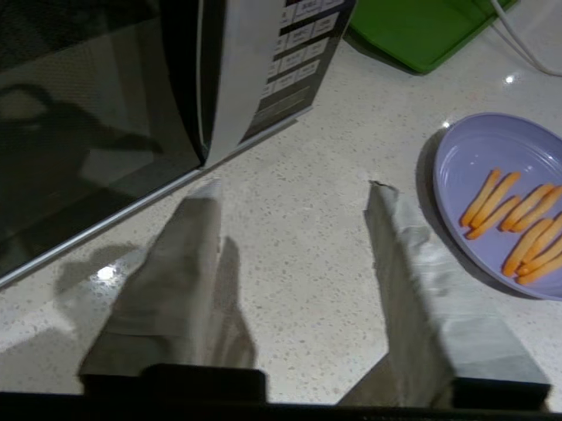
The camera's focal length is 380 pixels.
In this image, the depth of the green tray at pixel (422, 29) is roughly 45.4 cm.
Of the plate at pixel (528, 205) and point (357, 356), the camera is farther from the plate at pixel (528, 205).
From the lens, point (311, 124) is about 36.4 cm away.
